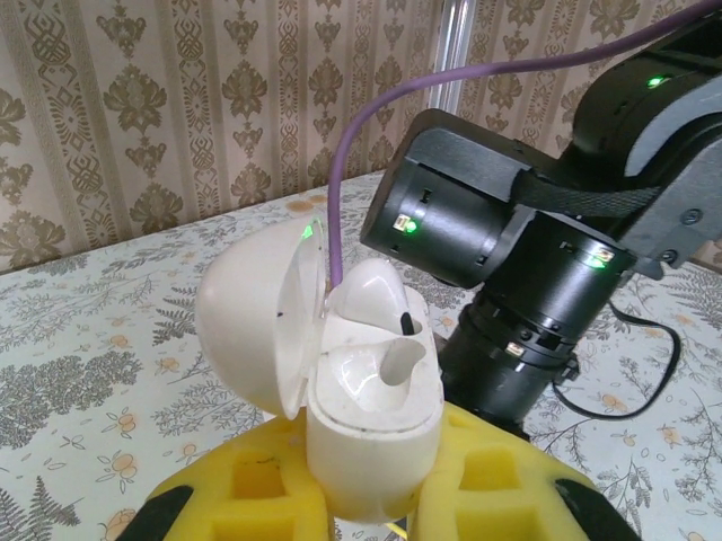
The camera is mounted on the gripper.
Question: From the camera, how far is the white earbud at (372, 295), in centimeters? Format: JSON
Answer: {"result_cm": 7.9}

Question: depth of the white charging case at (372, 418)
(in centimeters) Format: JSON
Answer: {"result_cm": 5.8}

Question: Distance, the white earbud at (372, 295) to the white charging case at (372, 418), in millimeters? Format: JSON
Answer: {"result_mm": 26}

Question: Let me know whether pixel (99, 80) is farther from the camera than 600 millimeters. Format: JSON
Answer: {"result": false}

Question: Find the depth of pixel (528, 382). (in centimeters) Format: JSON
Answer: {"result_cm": 21.6}

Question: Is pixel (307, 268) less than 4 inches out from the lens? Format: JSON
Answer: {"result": true}

